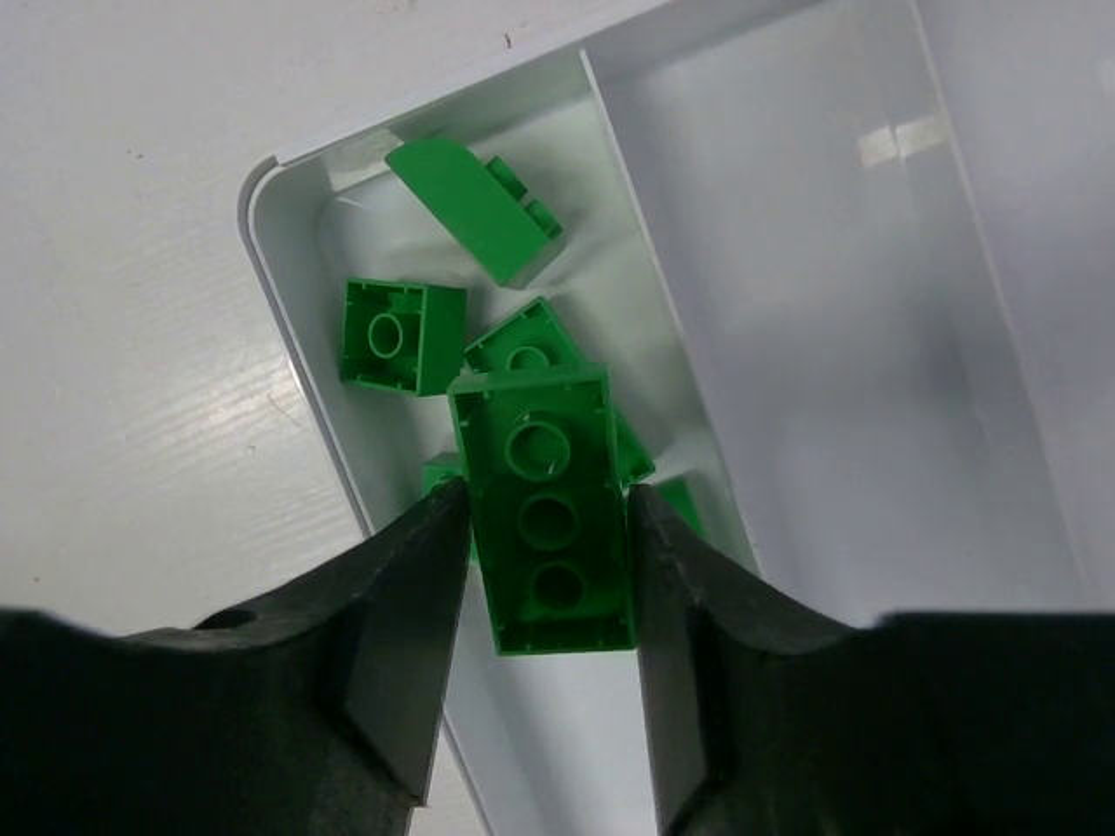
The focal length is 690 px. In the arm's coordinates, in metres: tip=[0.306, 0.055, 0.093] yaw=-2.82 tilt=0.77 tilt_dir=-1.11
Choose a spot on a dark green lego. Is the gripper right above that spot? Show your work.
Dark green lego: pixel (535, 431)
Going straight down, the gripper lands at: (547, 499)
Offset right in the picture: about -0.001 m
Offset up in the picture: about 0.016 m
Picture right, in the arm's axes = (cos(yaw), sin(yaw)) = (cos(-2.82), sin(-2.82)) = (-0.949, -0.316)
Picture up, in the arm's axes = (-sin(yaw), cos(yaw)) = (0.316, -0.949)
Move = offset right * picture right + offset up * picture up = -0.001 * (-0.949, -0.316) + 0.016 * (0.316, -0.949) = (0.006, -0.015) m
New position = tip + move = (0.306, 0.055) + (0.006, -0.015) = (0.312, 0.040) m
Distance to move = sqrt(0.006^2 + (-0.015)^2) = 0.016 m
Lined up (within 0.02 m)? 0.016 < 0.02, so yes
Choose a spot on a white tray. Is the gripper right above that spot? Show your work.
White tray: pixel (772, 269)
Going straight down, the gripper lands at: (547, 499)
Offset right in the picture: about 0.057 m
Offset up in the picture: about 0.056 m
Picture right, in the arm's axes = (cos(yaw), sin(yaw)) = (cos(-2.82), sin(-2.82)) = (-0.949, -0.316)
Picture up, in the arm's axes = (-sin(yaw), cos(yaw)) = (0.316, -0.949)
Move = offset right * picture right + offset up * picture up = 0.057 * (-0.949, -0.316) + 0.056 * (0.316, -0.949) = (-0.036, -0.071) m
New position = tip + move = (0.306, 0.055) + (-0.036, -0.071) = (0.270, -0.016) m
Distance to move = sqrt((-0.036)^2 + (-0.071)^2) = 0.080 m
Lined up (within 0.02 m)? 0.080 >= 0.02, so no
